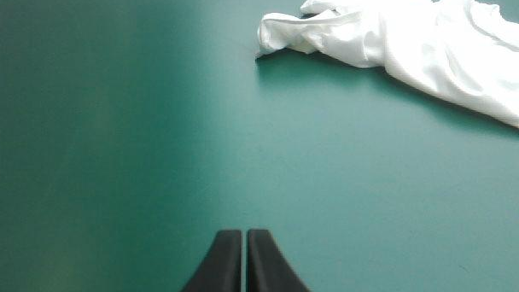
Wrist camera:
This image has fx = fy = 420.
forward reach from the fingertips to the white cloth at [451, 47]: 0.378 m
end effector aim correction toward the white cloth at [451, 47]: 0.234 m to the right, then 0.009 m up
